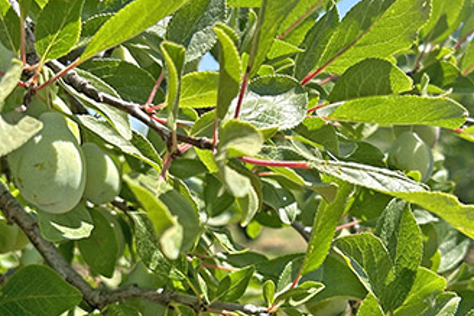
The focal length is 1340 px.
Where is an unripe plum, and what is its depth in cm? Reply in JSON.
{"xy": [51, 166], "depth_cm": 46.3}
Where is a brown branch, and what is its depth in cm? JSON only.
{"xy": [126, 107], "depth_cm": 50.1}
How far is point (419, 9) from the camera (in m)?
0.519
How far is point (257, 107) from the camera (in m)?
0.487
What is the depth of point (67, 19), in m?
0.454
